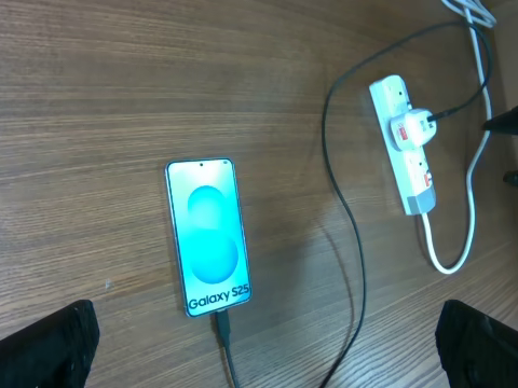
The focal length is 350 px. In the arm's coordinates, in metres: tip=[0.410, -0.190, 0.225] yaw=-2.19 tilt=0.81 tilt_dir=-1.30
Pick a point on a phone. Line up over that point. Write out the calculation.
Phone: at (201, 179)
Going straight down, the gripper lands at: (112, 268)
Gap right in the image ≈ 0.072 m
Gap up in the image ≈ 0.082 m
Image right, in the arm's axes = (cos(yaw), sin(yaw)) = (cos(-2.19), sin(-2.19)) = (-0.580, -0.814)
Image up, in the arm's axes = (-sin(yaw), cos(yaw)) = (0.814, -0.580)
Move = gap right · image right + gap up · image up = 0.072 · (-0.580, -0.814) + 0.082 · (0.814, -0.580) = (0.025, -0.106) m
Goal = tip + move = (0.410, -0.190) + (0.025, -0.106) = (0.435, -0.296) m
Distance to move = √(0.025² + (-0.106)²) = 0.109 m
Lined up to begin with (within 0.02 m)? 0.109 ≥ 0.02, so no
